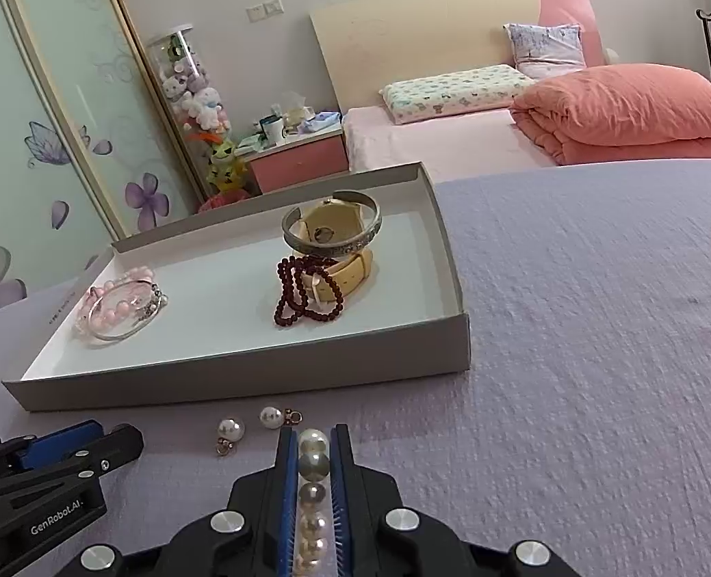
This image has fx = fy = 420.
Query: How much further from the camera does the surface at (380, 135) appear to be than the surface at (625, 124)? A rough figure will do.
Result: 0.7 m
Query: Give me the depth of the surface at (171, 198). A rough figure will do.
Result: 1.9 m
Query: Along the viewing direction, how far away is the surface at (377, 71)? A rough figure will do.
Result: 1.8 m
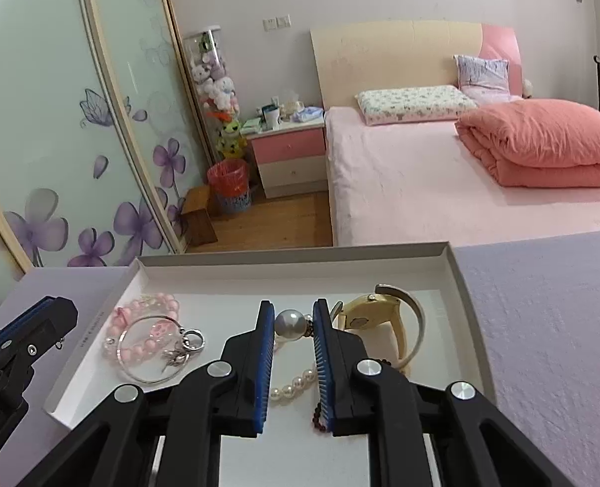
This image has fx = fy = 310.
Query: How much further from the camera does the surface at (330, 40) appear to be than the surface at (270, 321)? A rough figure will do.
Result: 1.5 m
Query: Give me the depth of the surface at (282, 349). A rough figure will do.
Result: 0.2 m
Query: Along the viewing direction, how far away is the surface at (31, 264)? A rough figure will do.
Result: 0.6 m
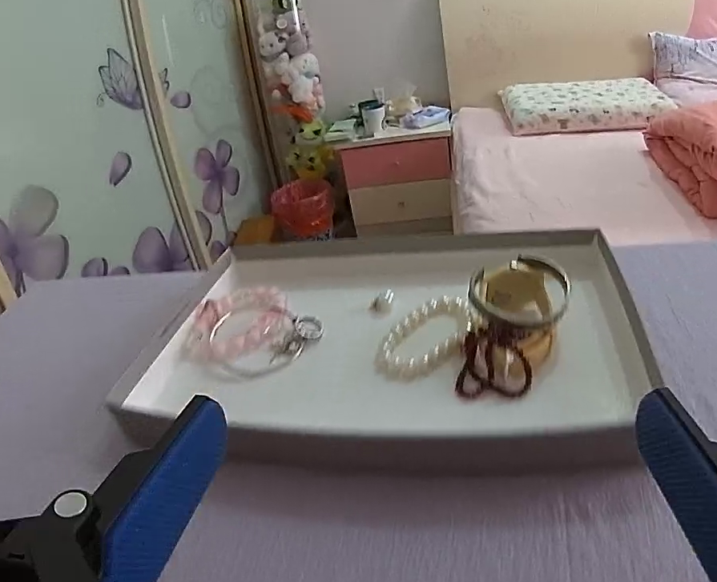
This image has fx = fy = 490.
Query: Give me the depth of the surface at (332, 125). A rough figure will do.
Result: 2.1 m
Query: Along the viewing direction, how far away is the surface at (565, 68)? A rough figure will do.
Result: 1.8 m
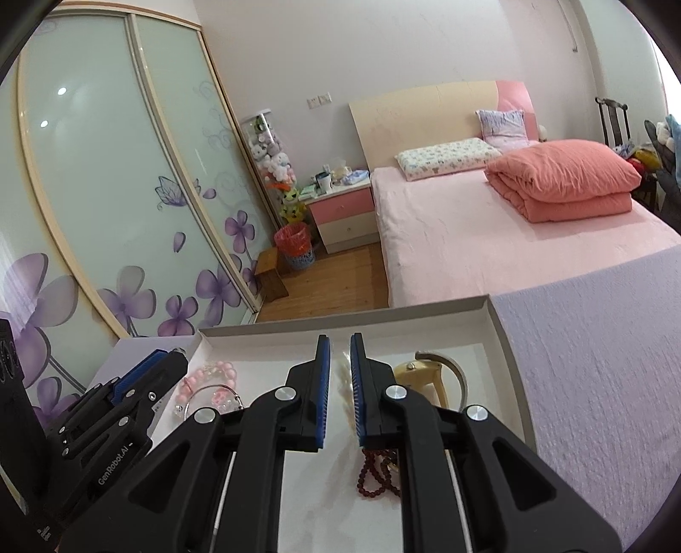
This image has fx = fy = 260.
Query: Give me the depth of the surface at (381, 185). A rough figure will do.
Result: 1.5 m
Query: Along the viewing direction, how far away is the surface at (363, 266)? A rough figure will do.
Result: 1.7 m
